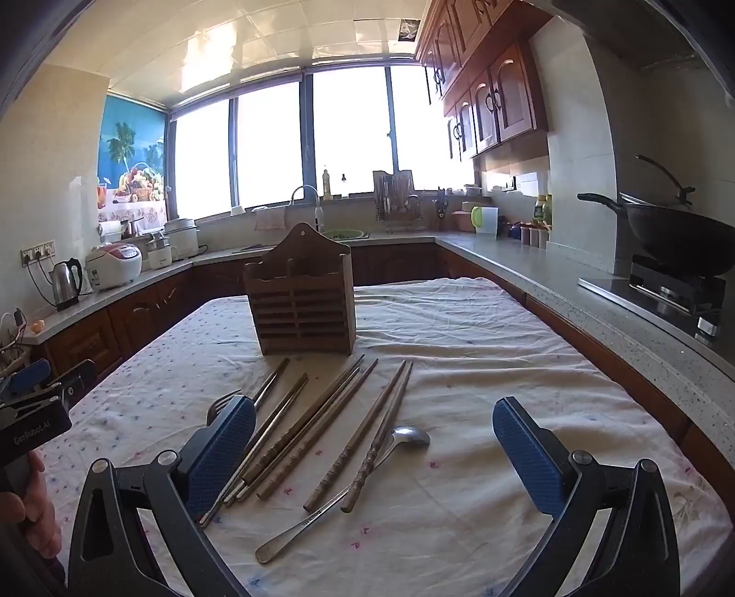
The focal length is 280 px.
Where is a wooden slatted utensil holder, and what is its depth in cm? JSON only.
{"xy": [299, 291], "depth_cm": 37.1}
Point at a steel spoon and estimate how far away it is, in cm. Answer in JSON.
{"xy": [402, 434], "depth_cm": 23.6}
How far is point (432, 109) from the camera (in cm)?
163.0
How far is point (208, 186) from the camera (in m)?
1.95
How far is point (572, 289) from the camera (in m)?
0.44
